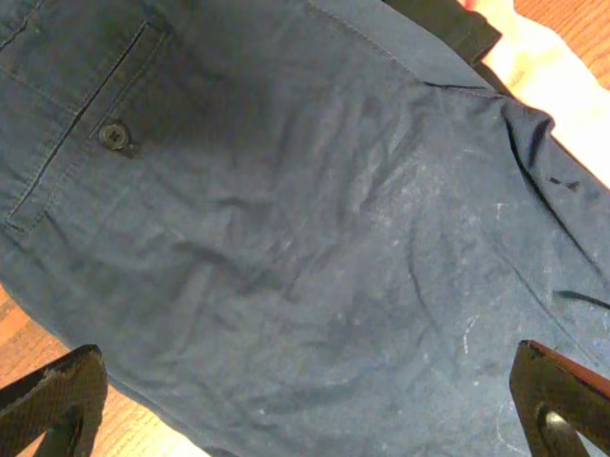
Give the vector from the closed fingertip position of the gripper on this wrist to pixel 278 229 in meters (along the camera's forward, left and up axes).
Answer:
(0.155, 0.015, 0.034)

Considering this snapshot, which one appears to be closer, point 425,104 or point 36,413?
point 36,413

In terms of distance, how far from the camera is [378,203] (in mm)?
256

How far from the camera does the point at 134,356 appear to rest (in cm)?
23.6

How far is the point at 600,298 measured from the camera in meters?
0.279

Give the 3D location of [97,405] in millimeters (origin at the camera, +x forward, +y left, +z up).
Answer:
(94, 47, -40)

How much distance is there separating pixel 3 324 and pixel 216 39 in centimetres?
21.0

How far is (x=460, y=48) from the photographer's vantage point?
26.9cm

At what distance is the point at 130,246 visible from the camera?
0.239 metres

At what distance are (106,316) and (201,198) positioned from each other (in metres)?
0.087

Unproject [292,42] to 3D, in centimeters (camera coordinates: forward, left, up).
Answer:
(25.2, 0.7, 11.4)

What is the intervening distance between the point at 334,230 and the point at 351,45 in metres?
0.116

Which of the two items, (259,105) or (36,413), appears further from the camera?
(259,105)

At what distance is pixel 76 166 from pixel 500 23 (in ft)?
0.958

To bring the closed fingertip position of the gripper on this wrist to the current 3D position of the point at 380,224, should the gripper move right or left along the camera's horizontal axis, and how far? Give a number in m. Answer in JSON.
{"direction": "right", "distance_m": 0.047}

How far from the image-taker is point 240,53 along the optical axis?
24.9 centimetres

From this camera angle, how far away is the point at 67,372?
0.272ft

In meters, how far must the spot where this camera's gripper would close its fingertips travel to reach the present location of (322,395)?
0.171

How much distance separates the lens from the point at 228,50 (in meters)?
0.249

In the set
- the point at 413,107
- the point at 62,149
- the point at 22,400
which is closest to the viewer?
the point at 22,400

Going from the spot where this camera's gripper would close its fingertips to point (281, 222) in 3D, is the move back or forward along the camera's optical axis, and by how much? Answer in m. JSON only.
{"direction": "forward", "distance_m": 0.155}

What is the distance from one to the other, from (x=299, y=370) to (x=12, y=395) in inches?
7.63

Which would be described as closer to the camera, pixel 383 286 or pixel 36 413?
pixel 36 413

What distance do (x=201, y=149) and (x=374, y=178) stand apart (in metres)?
0.106

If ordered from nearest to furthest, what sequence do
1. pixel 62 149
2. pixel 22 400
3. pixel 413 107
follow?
1. pixel 22 400
2. pixel 62 149
3. pixel 413 107

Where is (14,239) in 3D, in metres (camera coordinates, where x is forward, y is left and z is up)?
(0.231, 0.164, -0.006)

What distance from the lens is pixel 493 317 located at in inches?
10.45
